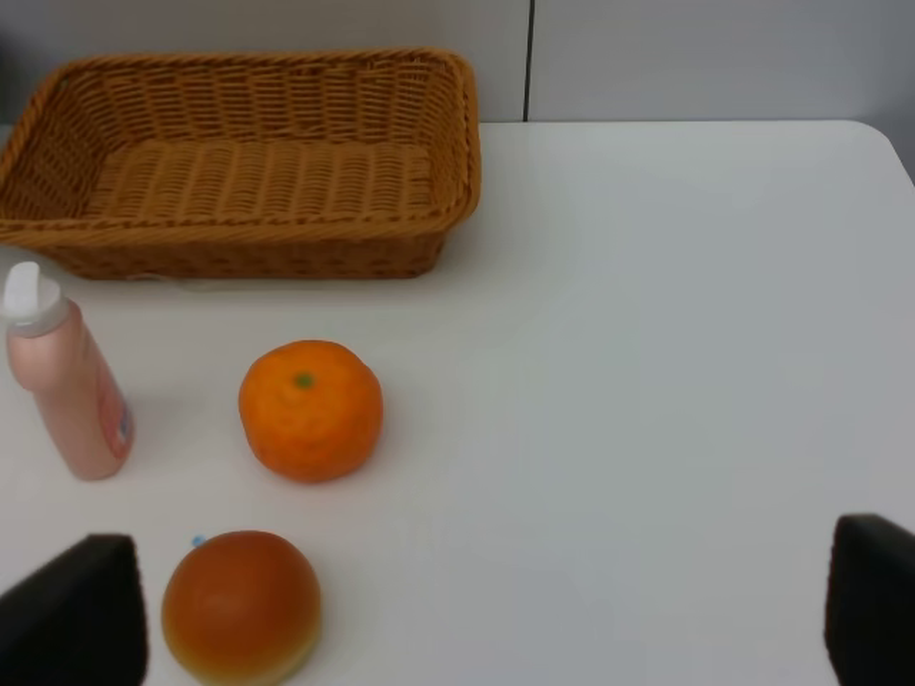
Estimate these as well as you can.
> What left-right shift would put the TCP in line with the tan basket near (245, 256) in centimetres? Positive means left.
12.7
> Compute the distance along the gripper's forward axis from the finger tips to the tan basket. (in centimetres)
39.4
